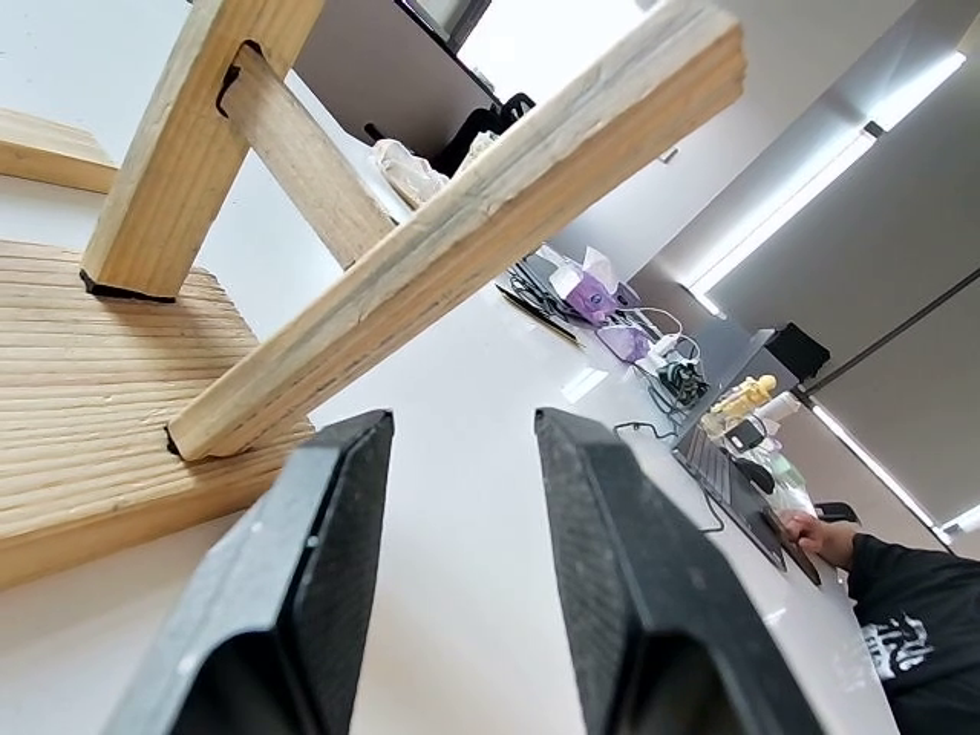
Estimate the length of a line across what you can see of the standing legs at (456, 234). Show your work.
True span: about 2.6 cm
Edge pixels: (430, 202), (492, 277)
Apparent span = sqrt((492 - 430)^2 + (277 - 202)^2) = 97 px
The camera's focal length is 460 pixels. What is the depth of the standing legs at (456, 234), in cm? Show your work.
Distance from the camera = focal length * true span / apparent span = 460 * 2.6 / 97 = 12.3 cm
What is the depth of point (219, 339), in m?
0.224
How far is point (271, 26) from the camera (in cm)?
17.9
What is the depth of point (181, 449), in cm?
16.9
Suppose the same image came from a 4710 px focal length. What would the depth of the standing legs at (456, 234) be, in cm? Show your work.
Distance from the camera = focal length * true span / apparent span = 4710 * 2.6 / 97 = 126.2 cm
